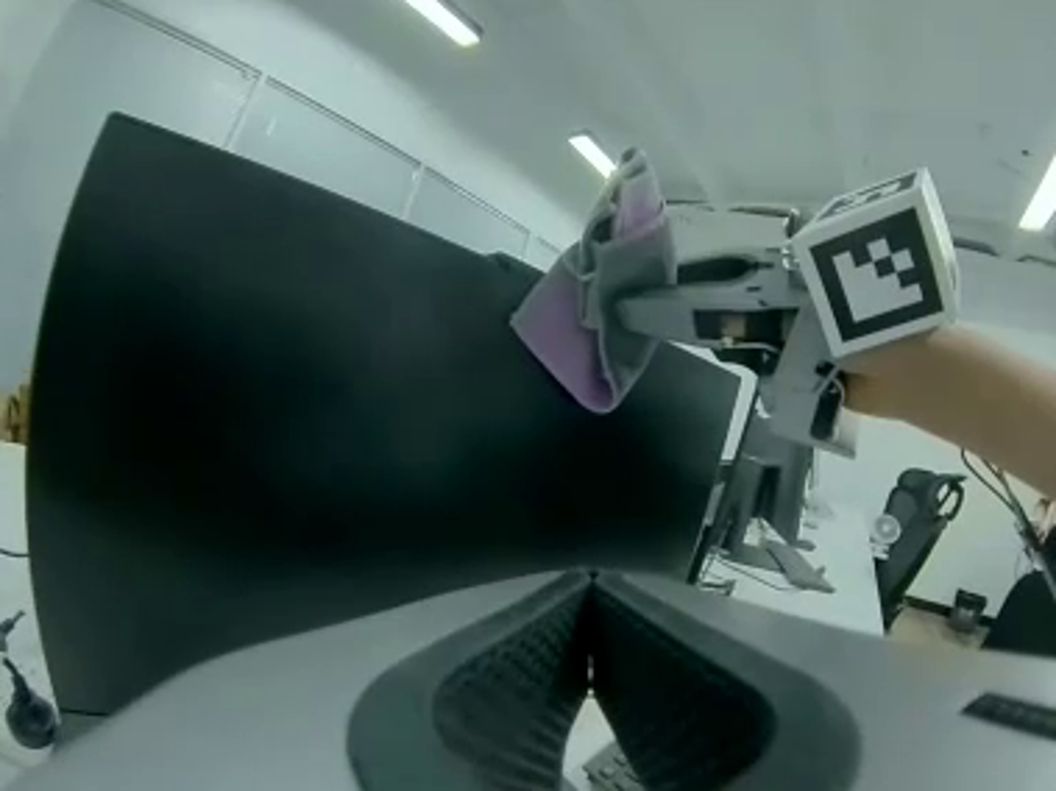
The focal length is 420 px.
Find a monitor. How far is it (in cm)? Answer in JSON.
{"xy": [293, 424], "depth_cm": 18.4}
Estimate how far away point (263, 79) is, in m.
1.787
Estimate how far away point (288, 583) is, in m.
0.186
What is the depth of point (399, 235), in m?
0.208
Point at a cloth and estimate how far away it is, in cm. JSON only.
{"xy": [622, 257], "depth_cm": 25.7}
